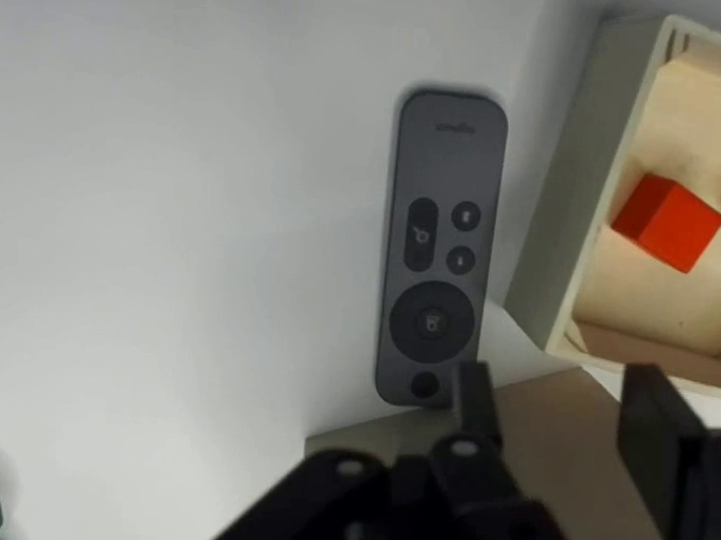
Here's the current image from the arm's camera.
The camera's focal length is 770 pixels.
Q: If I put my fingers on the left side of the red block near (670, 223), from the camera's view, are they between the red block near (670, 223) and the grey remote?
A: Yes.
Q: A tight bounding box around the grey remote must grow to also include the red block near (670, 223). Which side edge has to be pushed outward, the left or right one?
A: Right.
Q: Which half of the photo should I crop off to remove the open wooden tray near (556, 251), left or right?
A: Right.
